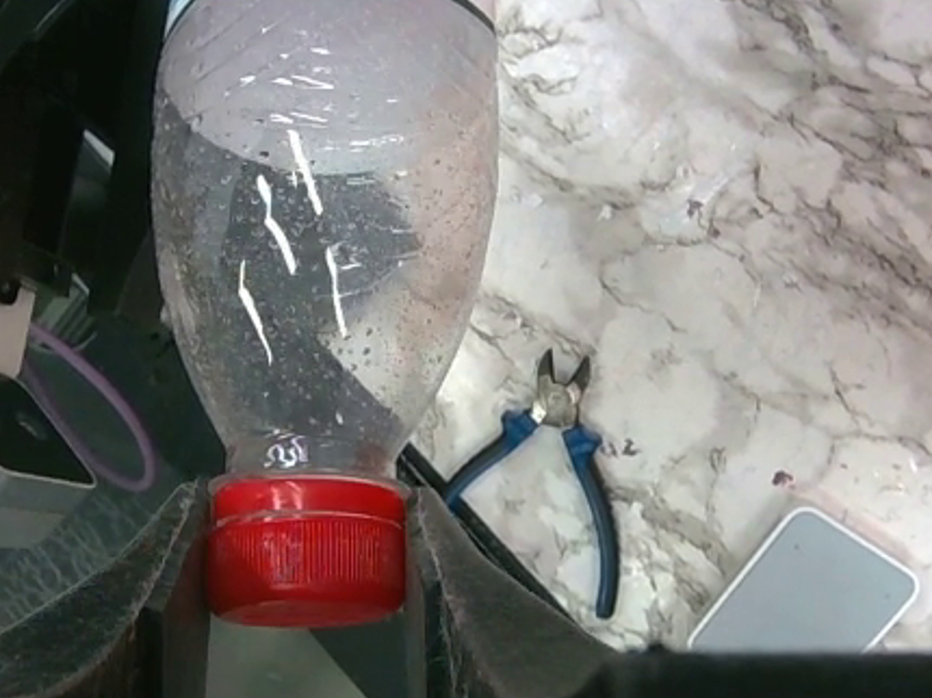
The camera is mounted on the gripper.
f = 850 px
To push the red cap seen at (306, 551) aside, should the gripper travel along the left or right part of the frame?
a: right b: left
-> b
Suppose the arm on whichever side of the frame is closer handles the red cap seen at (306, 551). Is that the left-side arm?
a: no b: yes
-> b
